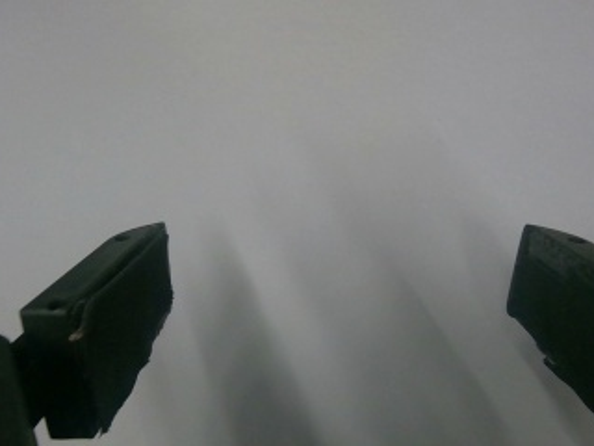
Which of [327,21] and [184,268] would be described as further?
[327,21]

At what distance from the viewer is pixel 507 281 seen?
12.8 centimetres

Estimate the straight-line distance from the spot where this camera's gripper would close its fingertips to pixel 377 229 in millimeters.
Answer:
34

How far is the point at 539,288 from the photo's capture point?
0.08m

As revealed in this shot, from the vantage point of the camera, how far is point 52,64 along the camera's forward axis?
0.20 metres

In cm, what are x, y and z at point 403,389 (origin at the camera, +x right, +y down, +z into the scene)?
(3.0, 4.7, 11.5)

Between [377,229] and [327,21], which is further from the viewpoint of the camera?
[327,21]

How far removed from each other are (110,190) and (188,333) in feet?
0.22

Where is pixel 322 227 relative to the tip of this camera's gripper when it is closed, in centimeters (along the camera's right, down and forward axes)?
(0.0, -0.5, 2.9)

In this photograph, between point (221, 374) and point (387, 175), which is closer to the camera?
point (221, 374)

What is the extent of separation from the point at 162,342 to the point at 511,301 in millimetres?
100

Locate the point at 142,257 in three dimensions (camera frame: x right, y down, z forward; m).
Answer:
(-0.031, 0.007, 0.080)

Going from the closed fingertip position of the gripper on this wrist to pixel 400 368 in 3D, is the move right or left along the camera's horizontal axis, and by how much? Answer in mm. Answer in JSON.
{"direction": "right", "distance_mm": 21}

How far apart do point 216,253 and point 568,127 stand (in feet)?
0.47

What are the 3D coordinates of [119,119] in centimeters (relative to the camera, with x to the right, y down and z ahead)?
(-7.7, -4.5, 17.4)

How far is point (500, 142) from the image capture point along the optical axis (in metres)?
0.15

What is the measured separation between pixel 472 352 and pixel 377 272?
0.119ft

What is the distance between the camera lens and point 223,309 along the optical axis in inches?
5.11

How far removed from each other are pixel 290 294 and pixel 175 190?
0.201ft

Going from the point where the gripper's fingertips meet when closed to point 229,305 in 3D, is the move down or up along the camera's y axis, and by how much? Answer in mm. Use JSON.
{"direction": "down", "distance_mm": 20}

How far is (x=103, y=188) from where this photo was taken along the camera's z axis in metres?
0.16

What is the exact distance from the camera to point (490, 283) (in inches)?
5.03

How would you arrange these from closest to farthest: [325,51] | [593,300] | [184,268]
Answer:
[593,300] → [184,268] → [325,51]

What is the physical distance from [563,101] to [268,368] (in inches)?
6.13

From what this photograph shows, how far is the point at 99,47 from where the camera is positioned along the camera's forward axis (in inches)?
7.86

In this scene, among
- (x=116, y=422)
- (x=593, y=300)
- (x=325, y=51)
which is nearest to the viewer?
(x=593, y=300)

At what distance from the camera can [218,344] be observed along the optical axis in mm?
125
